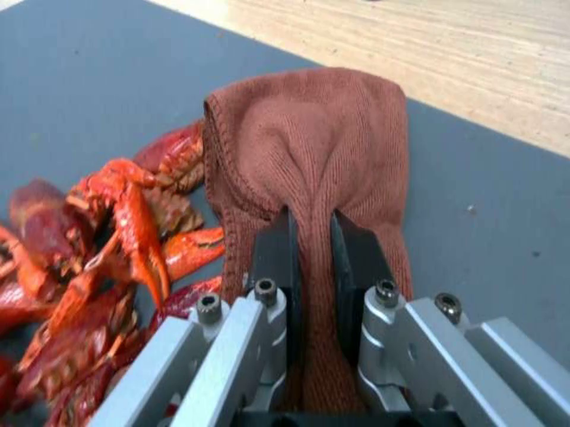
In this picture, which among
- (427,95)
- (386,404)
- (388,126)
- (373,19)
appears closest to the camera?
(386,404)

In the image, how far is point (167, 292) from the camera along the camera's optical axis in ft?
0.457

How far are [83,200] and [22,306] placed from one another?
0.044 metres

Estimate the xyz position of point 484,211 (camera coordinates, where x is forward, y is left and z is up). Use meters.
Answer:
(0.179, -0.124, 0.001)

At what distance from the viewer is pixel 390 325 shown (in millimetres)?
81

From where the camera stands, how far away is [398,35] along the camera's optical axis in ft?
0.967

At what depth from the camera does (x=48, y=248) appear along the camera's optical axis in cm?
13.2

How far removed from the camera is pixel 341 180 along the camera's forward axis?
0.136m

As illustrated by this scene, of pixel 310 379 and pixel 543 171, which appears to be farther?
pixel 543 171

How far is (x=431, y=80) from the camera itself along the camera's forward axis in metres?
0.254

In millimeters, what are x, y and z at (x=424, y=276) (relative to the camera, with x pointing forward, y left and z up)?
(159, -77, -26)

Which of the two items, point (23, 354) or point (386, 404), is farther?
point (23, 354)

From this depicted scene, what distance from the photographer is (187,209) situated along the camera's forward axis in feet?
0.531

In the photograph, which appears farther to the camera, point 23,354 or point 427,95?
point 427,95

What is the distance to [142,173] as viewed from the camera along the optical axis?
154 mm

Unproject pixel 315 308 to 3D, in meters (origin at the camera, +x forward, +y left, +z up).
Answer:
(0.111, -0.012, -0.027)

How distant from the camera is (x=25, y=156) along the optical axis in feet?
0.769

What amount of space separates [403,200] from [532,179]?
0.107 metres

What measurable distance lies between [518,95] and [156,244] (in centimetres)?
28.3

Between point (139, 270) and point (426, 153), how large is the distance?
0.626ft

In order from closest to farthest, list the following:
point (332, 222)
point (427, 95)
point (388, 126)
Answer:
point (332, 222)
point (388, 126)
point (427, 95)

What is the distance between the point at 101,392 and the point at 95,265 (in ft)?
0.139

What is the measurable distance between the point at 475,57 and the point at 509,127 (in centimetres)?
7.8
